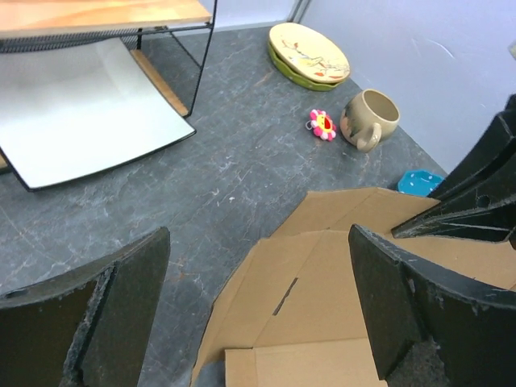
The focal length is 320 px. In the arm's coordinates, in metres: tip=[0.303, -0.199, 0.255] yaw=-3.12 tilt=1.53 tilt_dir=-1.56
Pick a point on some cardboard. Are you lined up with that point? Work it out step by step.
Cardboard: pixel (287, 312)
Where the gripper would land if lowered vertically: (185, 343)
Error right in the image ~ 0.087 m
Error up in the image ~ 0.021 m
Image right, in the arm's axes = (cos(yaw), sin(yaw)) = (cos(-3.12), sin(-3.12)) = (-1.000, -0.022)
Image up, in the arm's axes = (-sin(yaw), cos(yaw)) = (0.022, -1.000)
Move = error right * image right + error up * image up = 0.087 * (-1.000, -0.022) + 0.021 * (0.022, -1.000) = (-0.087, -0.023) m
New position = tip + move = (0.303, -0.199) + (-0.087, -0.023) = (0.216, -0.222) m
Length of the move = sqrt((-0.087)**2 + (-0.023)**2) = 0.090 m
Lined up (within 0.02 m)? 0.090 >= 0.02, so no
